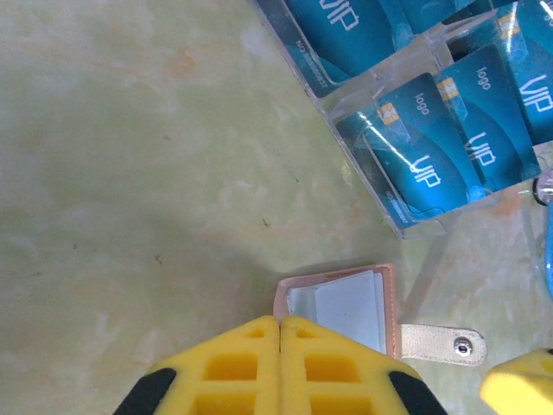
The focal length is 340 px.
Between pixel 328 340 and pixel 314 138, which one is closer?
pixel 328 340

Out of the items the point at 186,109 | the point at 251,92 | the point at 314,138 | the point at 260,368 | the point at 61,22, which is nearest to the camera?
the point at 260,368

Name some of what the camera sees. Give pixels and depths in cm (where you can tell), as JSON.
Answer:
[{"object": "credit cards", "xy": [432, 164], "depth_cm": 19.5}, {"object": "clear divided tray", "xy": [406, 226]}]

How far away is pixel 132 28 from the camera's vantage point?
5.14 inches

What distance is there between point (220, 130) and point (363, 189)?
100 millimetres

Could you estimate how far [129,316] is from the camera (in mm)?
124

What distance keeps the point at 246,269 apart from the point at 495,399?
4.84 inches

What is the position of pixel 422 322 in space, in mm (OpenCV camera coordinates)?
(103, 82, 240)

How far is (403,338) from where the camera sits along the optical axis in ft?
0.70

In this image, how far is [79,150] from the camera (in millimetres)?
117

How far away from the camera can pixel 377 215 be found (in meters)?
0.22

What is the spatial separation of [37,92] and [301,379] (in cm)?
11.9

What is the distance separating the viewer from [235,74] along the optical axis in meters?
0.16

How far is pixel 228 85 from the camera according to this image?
15.5 centimetres

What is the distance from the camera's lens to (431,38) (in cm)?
16.9

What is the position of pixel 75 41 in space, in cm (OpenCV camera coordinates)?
(-7.1, -5.8, 11.8)

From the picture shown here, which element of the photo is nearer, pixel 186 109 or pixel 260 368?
pixel 260 368

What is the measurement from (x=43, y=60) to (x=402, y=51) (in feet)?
0.51
